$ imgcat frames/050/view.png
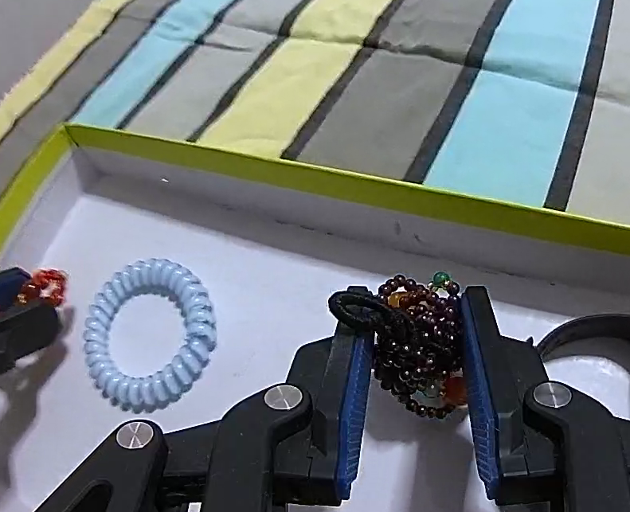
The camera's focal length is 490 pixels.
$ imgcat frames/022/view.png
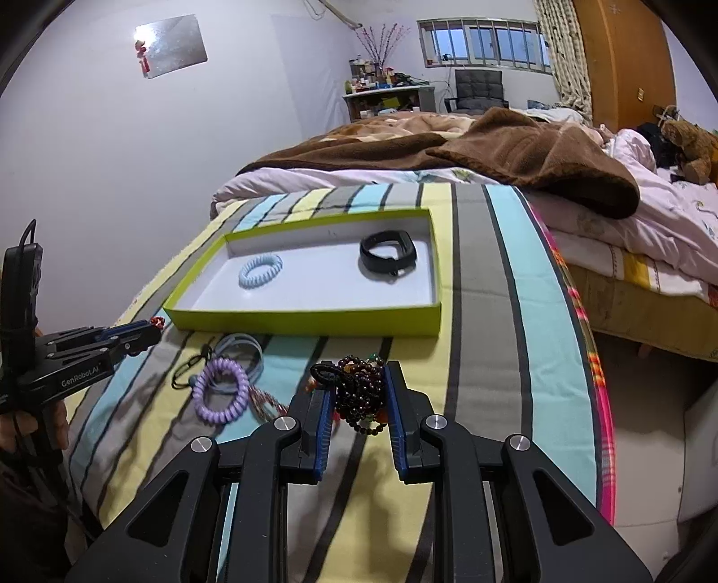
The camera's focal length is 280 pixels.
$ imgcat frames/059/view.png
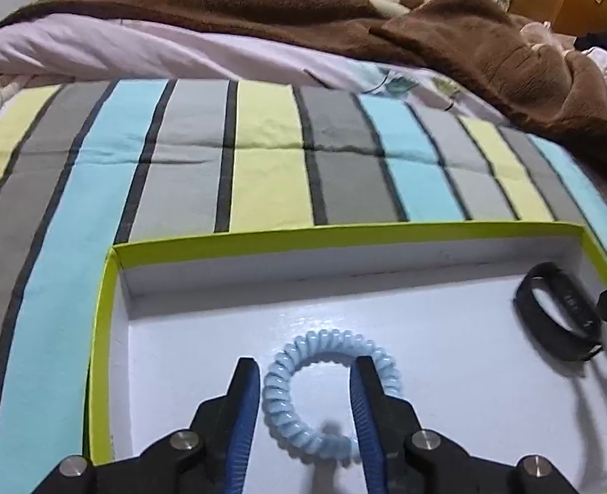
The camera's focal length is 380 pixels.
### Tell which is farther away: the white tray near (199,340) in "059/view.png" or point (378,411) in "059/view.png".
white tray near (199,340) in "059/view.png"

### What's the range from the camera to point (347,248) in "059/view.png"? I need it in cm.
16.7

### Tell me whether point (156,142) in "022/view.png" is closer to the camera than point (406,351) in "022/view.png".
no

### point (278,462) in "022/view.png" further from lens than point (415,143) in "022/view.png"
no

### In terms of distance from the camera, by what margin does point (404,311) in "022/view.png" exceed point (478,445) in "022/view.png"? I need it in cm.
12.0

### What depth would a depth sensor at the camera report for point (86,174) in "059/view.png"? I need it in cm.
19.7

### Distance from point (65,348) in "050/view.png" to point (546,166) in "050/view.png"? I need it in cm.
19.8

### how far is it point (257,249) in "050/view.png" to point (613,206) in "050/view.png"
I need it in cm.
12.7

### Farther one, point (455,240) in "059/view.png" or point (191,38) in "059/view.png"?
point (191,38) in "059/view.png"

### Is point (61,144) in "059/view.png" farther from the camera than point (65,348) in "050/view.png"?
yes

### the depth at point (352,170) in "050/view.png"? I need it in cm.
18.3

